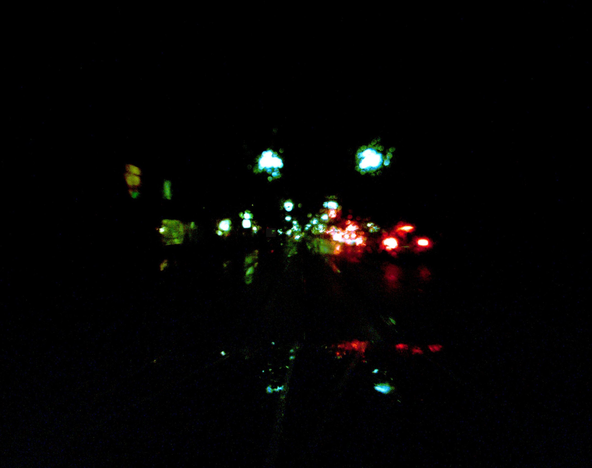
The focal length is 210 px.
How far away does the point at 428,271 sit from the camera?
10.3 metres

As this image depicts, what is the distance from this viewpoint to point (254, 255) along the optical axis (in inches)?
709

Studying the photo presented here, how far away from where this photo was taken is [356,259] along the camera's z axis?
12.9 m

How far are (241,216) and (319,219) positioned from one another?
24.5 meters

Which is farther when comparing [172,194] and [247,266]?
[172,194]

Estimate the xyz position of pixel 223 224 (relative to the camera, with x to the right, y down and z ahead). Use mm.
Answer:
(-11782, -1799, 33265)

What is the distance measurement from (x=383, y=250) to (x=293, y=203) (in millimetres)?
38805

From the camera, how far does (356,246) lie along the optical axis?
82.6 ft

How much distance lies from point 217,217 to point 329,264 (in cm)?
2444

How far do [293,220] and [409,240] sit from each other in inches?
1933

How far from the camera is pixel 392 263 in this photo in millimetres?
10866

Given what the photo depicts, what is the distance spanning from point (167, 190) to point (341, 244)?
22520 mm

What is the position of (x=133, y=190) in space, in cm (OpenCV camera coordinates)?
(-1252, -350, 1593)

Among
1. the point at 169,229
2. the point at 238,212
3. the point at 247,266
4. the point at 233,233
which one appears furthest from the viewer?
the point at 238,212

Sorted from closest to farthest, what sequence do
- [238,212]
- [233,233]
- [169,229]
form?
[169,229]
[233,233]
[238,212]

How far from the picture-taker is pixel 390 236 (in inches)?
428

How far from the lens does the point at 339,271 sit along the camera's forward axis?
8.82 m

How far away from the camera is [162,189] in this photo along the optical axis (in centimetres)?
1889

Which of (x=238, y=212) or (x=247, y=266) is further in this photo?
(x=238, y=212)

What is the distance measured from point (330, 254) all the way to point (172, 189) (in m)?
18.9

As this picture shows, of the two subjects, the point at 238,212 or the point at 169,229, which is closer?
the point at 169,229

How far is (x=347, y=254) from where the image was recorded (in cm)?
1572

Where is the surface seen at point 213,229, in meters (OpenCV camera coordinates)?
(-11.88, -0.94, 29.68)
